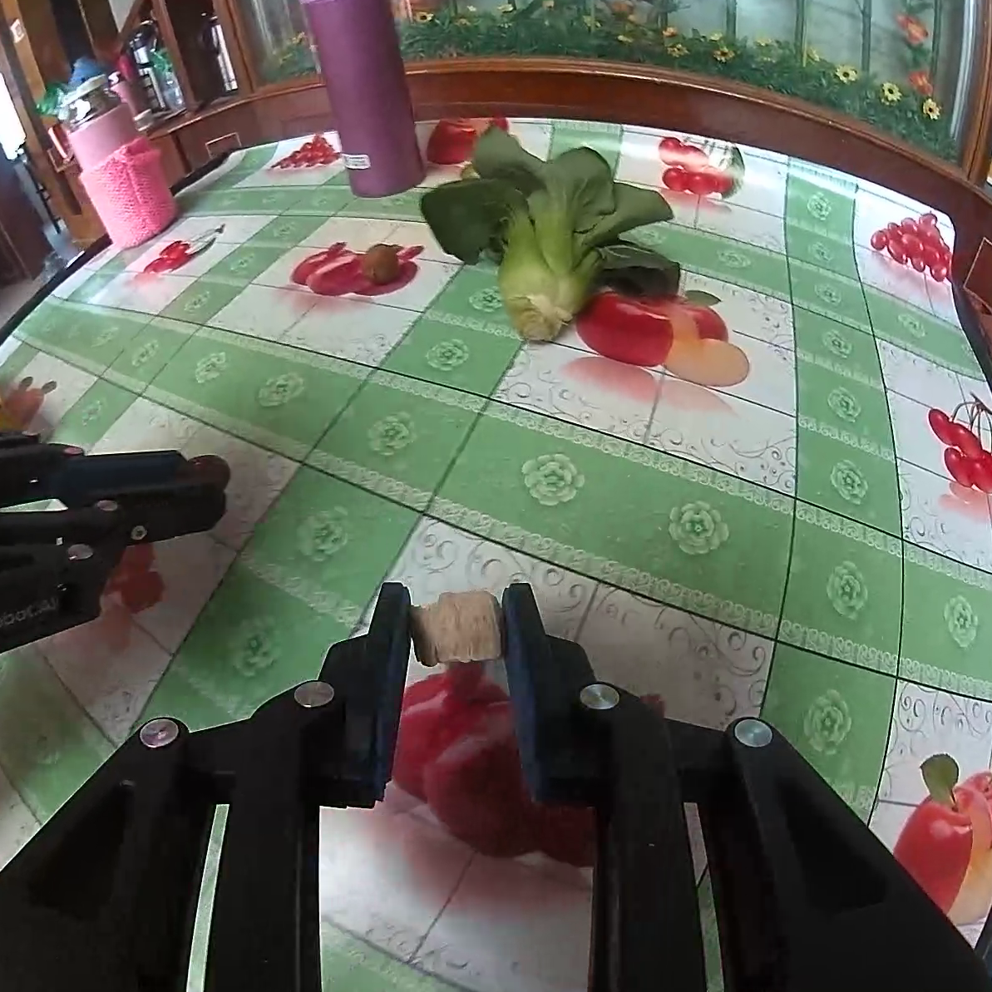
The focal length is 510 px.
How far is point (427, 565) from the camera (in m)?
0.173
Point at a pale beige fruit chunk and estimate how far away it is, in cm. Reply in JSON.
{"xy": [456, 633], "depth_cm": 10.8}
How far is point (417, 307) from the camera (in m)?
0.261
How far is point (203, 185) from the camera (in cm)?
47.9
